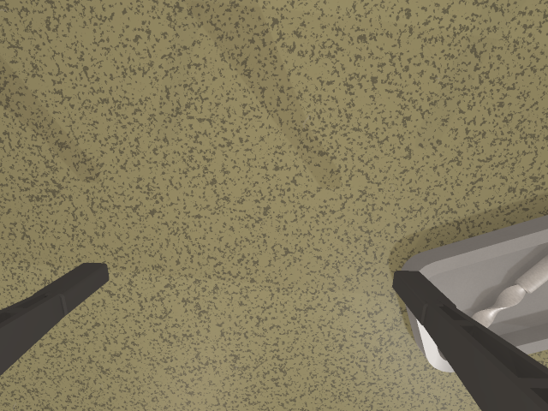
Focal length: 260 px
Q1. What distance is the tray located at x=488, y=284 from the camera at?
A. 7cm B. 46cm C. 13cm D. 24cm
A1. C. 13cm

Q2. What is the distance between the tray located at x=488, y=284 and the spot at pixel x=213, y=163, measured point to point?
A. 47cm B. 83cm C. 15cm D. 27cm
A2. C. 15cm

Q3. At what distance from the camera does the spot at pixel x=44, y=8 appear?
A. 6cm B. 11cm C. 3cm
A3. B. 11cm

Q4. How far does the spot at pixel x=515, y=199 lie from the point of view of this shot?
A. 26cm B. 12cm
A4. B. 12cm

